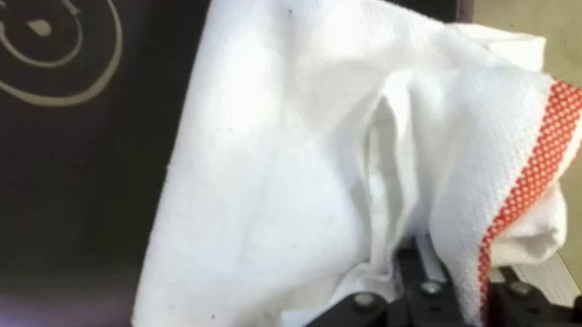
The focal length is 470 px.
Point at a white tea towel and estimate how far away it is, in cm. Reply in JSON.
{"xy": [381, 128], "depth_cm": 14.3}
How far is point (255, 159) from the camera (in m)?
0.15
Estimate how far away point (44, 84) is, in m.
0.19
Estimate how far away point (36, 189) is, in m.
0.20
